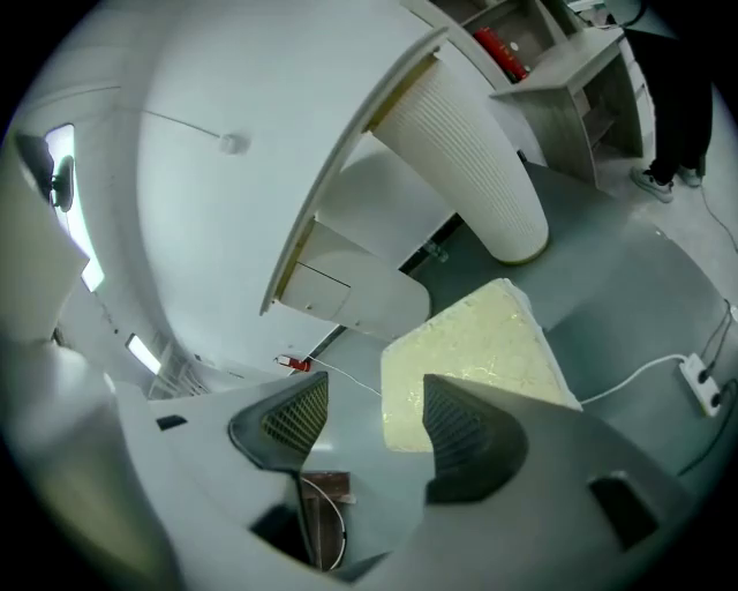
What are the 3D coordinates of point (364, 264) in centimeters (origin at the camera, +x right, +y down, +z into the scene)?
(-2.6, -10.7, 71.0)

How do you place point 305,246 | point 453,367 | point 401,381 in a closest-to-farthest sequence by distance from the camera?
point 453,367 → point 401,381 → point 305,246

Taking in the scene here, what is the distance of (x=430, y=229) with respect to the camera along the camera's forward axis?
94.2 centimetres

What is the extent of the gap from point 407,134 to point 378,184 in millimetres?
486

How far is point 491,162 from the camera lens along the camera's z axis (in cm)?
31.2

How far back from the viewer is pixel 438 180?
0.428 m

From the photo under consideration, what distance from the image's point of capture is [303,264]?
57.6 centimetres

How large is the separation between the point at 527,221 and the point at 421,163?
0.371 meters

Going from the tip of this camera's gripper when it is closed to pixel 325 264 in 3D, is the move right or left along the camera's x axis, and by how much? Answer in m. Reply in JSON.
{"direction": "left", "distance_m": 0.159}

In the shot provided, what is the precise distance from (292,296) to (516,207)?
2.564 feet

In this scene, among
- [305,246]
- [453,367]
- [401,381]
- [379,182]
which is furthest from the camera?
[379,182]

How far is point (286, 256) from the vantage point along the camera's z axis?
1.461ft

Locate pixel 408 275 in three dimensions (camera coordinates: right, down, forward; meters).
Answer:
(0.248, -0.103, 1.135)

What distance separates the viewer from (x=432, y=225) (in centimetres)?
92.6

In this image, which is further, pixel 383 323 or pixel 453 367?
pixel 383 323

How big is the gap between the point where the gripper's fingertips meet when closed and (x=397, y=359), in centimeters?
32.4

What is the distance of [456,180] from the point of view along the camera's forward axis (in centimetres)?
39.3

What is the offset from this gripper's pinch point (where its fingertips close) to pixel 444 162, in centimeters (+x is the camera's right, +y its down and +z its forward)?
(18.7, -36.9, 24.6)

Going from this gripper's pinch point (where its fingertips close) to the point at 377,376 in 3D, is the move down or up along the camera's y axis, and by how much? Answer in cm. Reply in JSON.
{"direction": "down", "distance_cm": 46.6}

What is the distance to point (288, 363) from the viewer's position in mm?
1704

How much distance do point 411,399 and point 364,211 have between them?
84.4cm

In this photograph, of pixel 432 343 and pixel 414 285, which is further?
pixel 414 285

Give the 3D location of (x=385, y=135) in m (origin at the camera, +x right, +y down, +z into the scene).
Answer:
(0.035, -0.378, 0.341)

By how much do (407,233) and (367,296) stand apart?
48.3 centimetres

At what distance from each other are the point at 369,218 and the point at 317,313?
55.9 cm

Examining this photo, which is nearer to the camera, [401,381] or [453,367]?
[453,367]

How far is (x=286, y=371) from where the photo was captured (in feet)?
6.025
